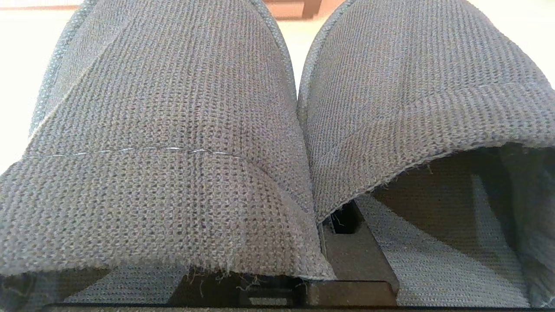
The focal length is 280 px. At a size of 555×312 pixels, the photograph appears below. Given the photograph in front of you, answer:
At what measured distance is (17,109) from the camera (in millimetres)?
611
